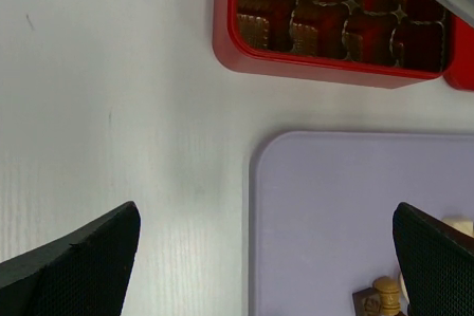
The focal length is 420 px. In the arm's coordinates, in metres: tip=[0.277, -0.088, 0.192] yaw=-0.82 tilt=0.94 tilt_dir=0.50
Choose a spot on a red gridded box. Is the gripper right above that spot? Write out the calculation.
Red gridded box: at (327, 76)
Where the gripper would land: (191, 193)
Offset right in the image ≈ 0.102 m
Offset up in the image ≈ 0.091 m
Image right, in the arm's axes = (cos(yaw), sin(yaw)) = (cos(-0.82), sin(-0.82)) = (0.682, -0.731)
Image up, in the arm's axes = (-sin(yaw), cos(yaw)) = (0.731, 0.682)
Move = offset right × image right + offset up × image up = 0.102 × (0.682, -0.731) + 0.091 × (0.731, 0.682) = (0.136, -0.012) m
Goal = tip + move = (0.277, -0.088) + (0.136, -0.012) = (0.413, -0.100) m
Distance to move = √(0.136² + (-0.012)²) = 0.137 m
Lined up (within 0.02 m)? 0.137 ≥ 0.02, so no
